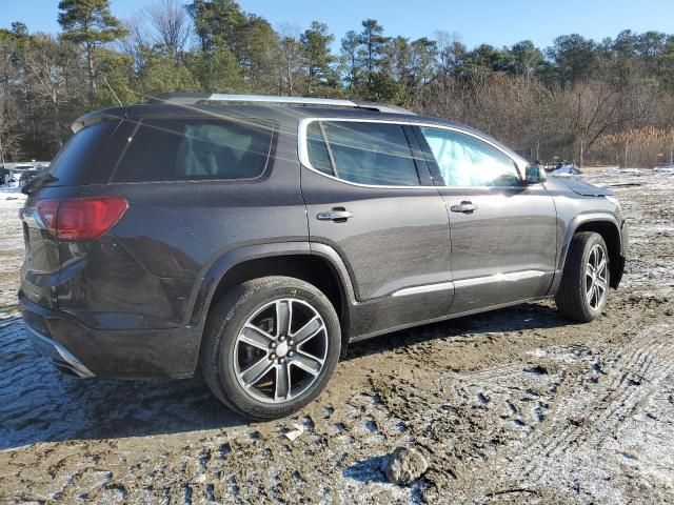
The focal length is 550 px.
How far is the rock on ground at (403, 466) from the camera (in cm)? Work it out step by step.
Endpoints: (382, 466), (428, 466)
Real span ≈ 21.8 cm
Apparent span = 428 − 382 = 46 px
Distance from the camera = focal length × real span ÷ apparent span = 550 × 21.8 ÷ 46 = 260.7 cm
